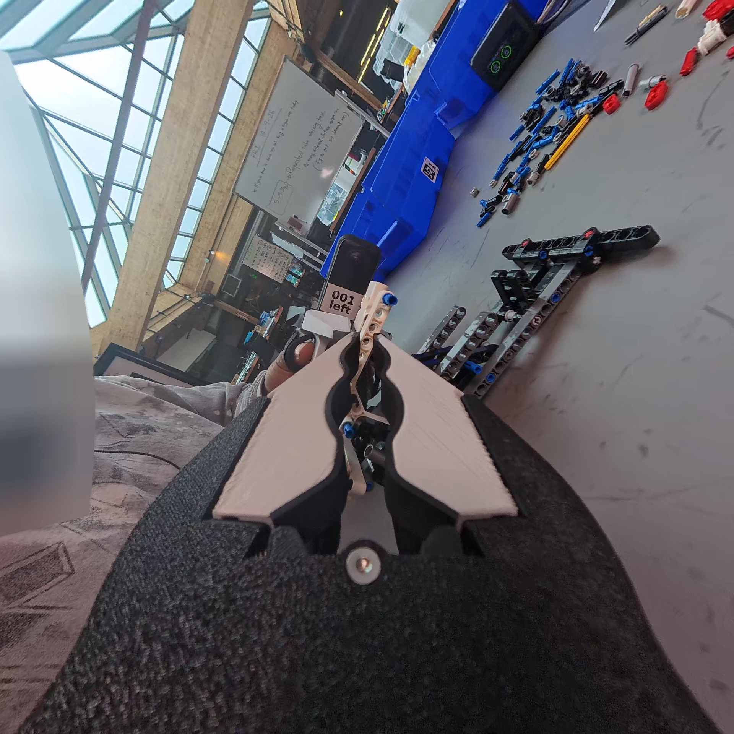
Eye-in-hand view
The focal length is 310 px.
Please tell me the depth of the white holed lego beam at (374, 326) as seen from the camera. Round it. Say it as you would aloud.
Fifteen centimetres.

Point (255, 432) is how far from the camera? Round it. Say it as you would aloud.
Eight centimetres.

what depth is point (209, 654) at
Round it. Say it as you would aloud.
Four centimetres.

Say how far point (397, 211) is from point (501, 293). Round it. Say it as you would aloud.
Twenty-nine centimetres.

Who's closer to the camera, point (397, 211) or point (565, 500)?
Point (565, 500).

Give me the direct distance from the white holed lego beam at (374, 326) to point (209, 654). Round it. Say it as you would aloud.
Thirteen centimetres.

closer one? point (258, 259) / point (655, 383)
Point (655, 383).

I need to know if point (501, 293) is closer than 29 centimetres to the camera. Yes or no?
Yes.

